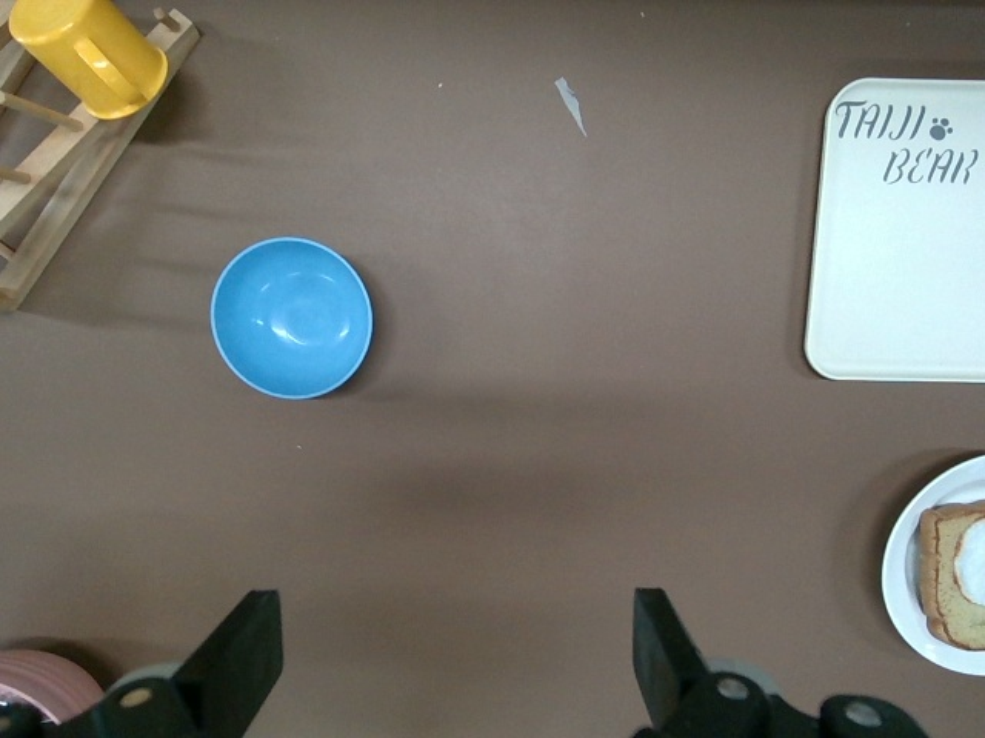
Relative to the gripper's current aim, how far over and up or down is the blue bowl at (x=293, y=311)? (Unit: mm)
Left 173 mm, then up 87 mm.
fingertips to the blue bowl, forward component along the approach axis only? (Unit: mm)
377 mm.
